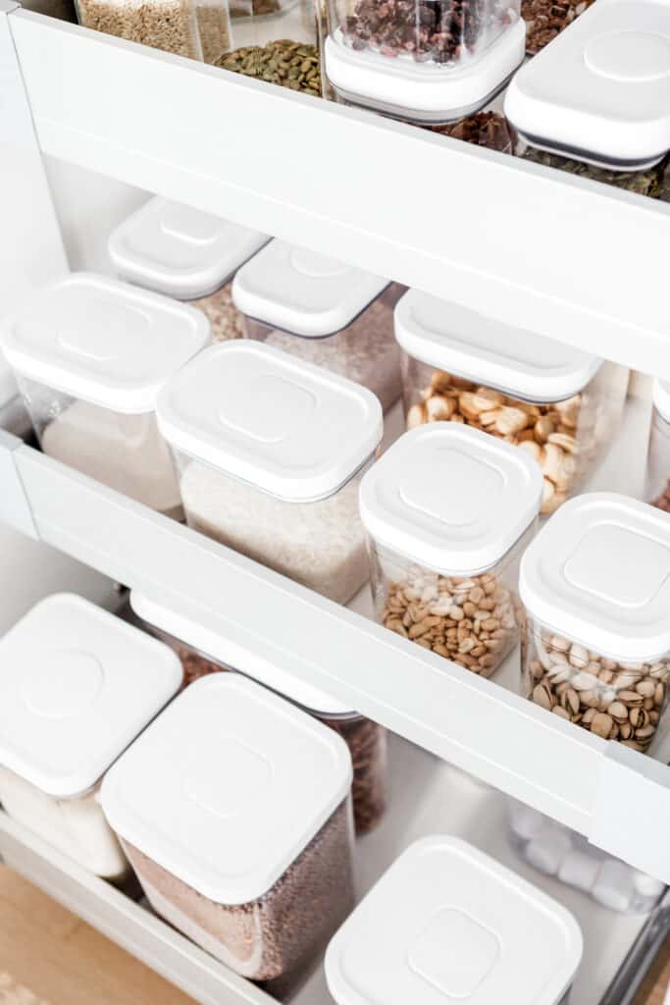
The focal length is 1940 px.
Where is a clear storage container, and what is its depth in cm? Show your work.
Position in the image: (238, 824)
Endpoints: (193, 685), (292, 978)
Span in the image = sqrt((292 - 193)^2 + (978 - 685)^2) = 309 px
Real span: about 23.5 cm
Depth = focal length * real span / span in the image = 1940 * 23.5 / 309 = 147.5 cm
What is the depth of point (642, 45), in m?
1.121
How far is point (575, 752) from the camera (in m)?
1.229
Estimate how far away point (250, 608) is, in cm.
138.2
